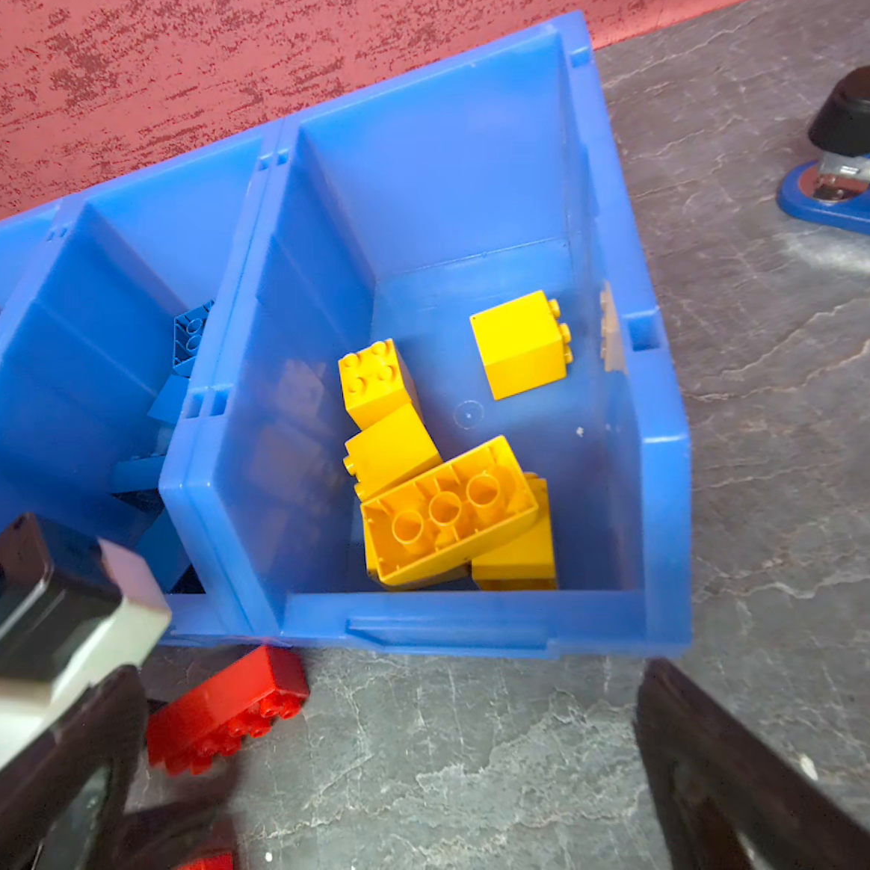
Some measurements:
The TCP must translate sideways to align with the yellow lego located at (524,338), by 6.7 centimeters right.
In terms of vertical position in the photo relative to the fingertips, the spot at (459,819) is further down.
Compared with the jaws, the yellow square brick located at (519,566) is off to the right.
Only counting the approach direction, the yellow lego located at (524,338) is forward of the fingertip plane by 17.3 centimeters.
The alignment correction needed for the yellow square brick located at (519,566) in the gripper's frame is 5.1 centimeters right and 4.8 centimeters down.
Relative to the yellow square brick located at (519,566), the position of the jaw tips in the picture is lower.
